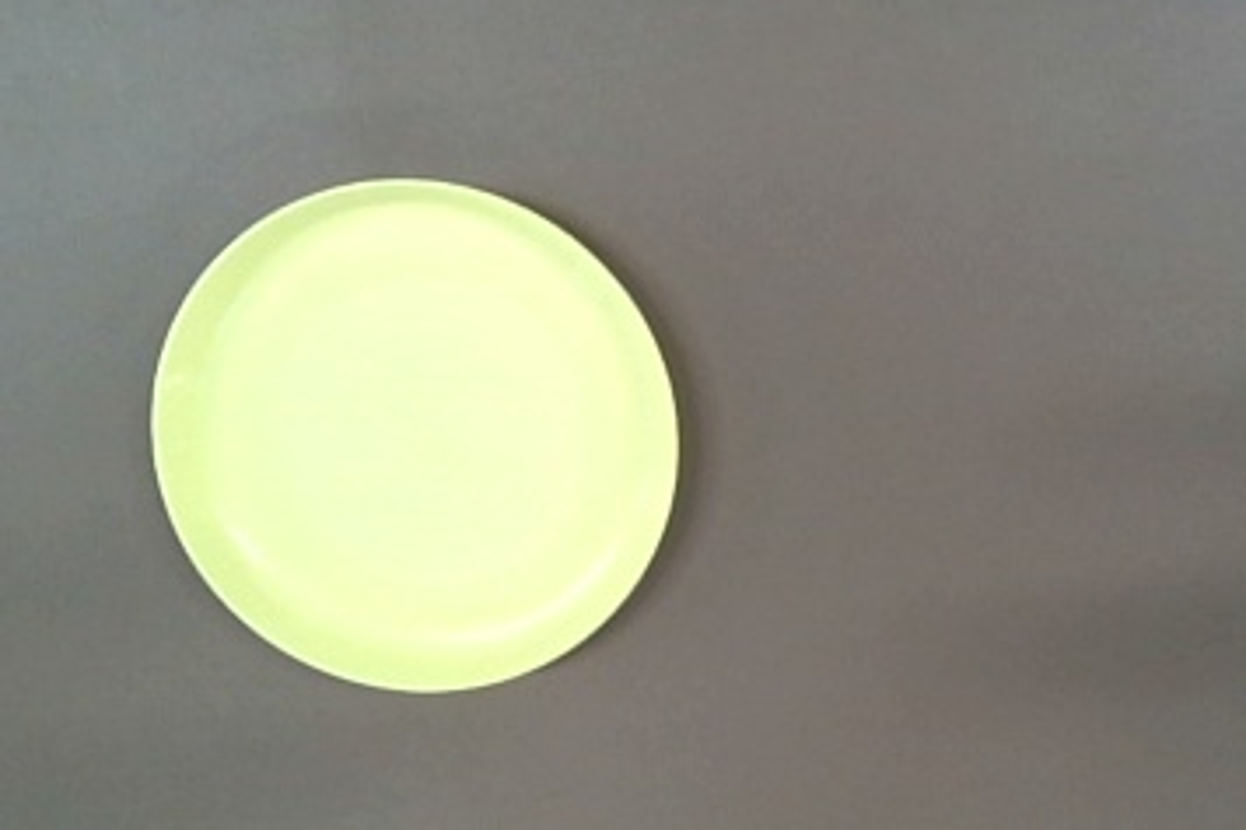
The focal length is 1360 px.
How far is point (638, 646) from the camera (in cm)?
51.8
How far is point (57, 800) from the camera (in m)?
0.524
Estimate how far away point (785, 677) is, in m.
0.522
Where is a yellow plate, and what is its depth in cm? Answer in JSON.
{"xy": [414, 404], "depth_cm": 49.1}
